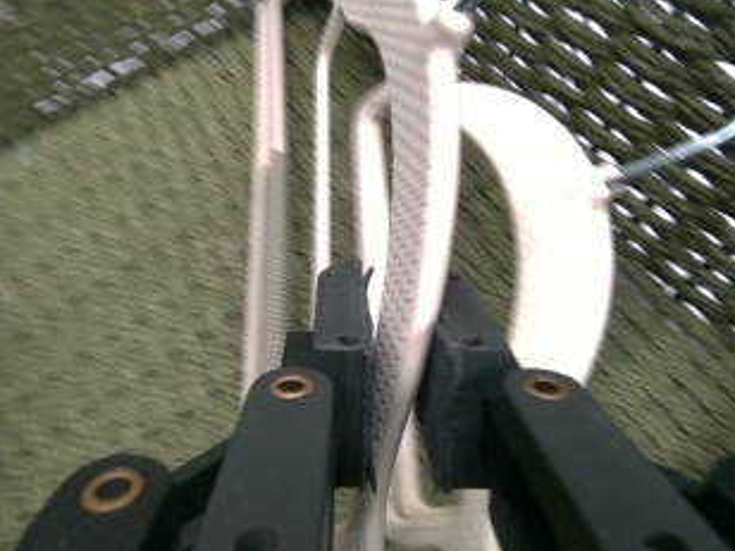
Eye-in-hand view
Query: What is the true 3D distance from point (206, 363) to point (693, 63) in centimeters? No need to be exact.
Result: 19 cm
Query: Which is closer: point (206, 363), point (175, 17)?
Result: point (206, 363)
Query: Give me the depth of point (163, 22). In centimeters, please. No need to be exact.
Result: 27 cm
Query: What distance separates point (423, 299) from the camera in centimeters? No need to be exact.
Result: 9 cm
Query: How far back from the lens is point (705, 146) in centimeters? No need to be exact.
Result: 16 cm
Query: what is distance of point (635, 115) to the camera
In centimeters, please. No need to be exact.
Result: 17 cm
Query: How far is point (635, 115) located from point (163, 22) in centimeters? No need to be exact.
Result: 23 cm
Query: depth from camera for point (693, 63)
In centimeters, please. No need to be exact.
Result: 15 cm
